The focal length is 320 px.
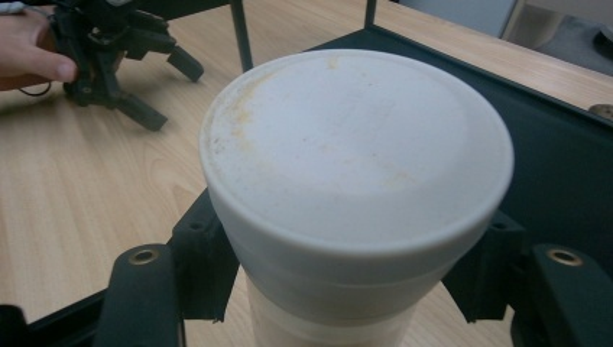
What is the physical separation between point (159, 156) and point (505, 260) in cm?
27.3

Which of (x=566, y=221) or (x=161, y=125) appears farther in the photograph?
(x=161, y=125)

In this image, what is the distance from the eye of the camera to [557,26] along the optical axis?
1602 mm

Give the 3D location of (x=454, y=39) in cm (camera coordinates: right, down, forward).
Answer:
(20.3, -18.2, 42.6)

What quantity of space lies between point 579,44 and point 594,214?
79.12 inches

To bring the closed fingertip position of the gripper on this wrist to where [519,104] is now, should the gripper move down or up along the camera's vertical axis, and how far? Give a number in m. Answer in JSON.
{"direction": "up", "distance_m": 0.071}

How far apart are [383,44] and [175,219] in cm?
31.1

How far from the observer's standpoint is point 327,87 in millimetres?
71

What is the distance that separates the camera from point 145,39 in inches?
12.25

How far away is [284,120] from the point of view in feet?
0.209

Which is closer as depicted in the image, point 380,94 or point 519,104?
point 380,94

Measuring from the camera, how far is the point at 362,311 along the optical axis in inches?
2.39

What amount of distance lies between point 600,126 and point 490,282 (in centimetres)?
29.8

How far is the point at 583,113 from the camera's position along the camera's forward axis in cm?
27.5

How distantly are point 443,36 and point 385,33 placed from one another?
0.096 m

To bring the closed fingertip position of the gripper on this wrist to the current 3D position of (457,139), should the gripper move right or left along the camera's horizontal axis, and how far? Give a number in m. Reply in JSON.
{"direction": "right", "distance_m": 0.020}

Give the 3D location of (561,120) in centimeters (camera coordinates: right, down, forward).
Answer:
(22.9, -4.7, 27.9)

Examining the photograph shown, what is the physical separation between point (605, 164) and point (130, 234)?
0.361 metres

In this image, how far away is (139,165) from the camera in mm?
270

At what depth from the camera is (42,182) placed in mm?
258

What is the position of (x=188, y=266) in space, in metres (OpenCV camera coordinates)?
(-0.027, 0.021, 0.071)

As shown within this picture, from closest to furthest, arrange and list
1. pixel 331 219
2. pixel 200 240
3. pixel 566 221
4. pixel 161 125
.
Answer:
pixel 331 219
pixel 200 240
pixel 566 221
pixel 161 125

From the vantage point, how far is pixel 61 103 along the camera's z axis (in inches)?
13.30

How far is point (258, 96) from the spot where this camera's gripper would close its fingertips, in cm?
5.3

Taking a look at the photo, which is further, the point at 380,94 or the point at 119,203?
the point at 119,203

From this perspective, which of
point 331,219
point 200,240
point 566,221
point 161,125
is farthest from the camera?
point 161,125

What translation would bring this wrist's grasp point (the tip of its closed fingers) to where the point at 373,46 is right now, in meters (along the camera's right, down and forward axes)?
(0.073, -0.160, 0.269)
